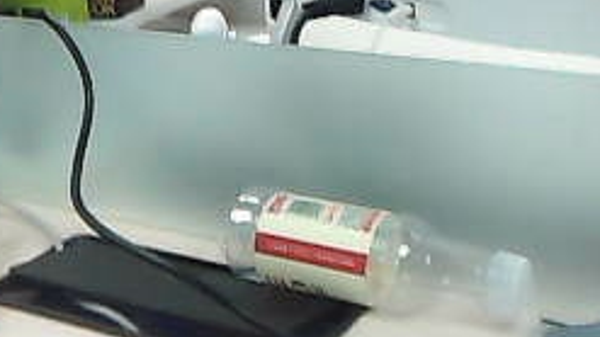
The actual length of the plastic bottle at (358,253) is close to 20.9 centimeters.
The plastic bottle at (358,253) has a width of 6.2 centimeters.
